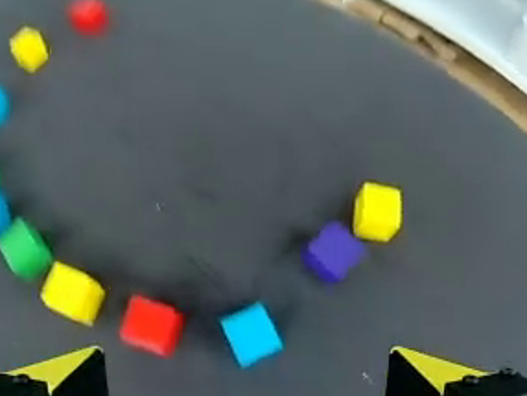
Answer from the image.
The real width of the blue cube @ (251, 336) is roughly 1.3 inches.
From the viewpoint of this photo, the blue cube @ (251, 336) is 9.6 inches away.
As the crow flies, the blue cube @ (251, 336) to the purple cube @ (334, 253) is 3.2 inches.
